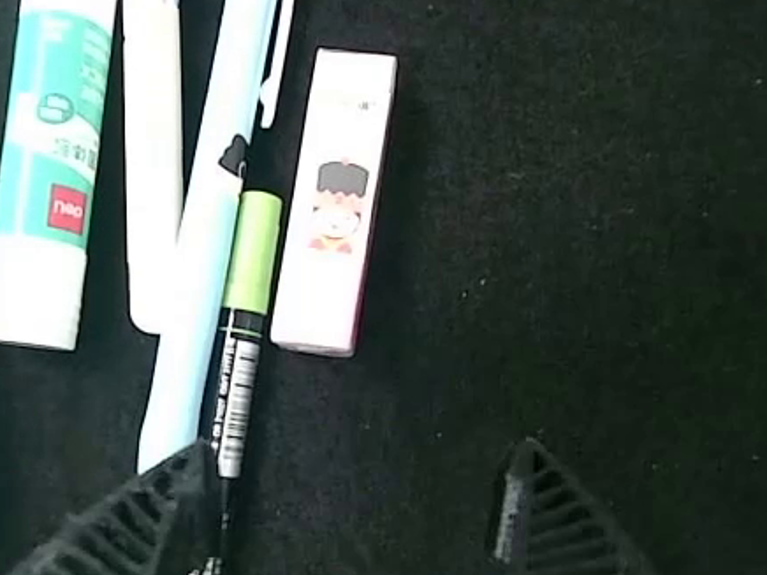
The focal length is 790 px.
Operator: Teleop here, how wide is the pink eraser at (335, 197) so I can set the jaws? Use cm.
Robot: Maybe 1.6 centimetres.
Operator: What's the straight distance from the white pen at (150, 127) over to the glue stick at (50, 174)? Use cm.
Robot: About 2.4 centimetres apart.
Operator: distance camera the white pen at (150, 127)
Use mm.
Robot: Looks like 171 millimetres.
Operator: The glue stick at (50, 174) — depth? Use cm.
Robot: It's roughly 16.5 centimetres from the lens.
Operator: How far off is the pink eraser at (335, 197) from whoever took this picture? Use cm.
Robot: Approximately 15.6 centimetres.
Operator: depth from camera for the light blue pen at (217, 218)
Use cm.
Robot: The depth is 16.3 centimetres.
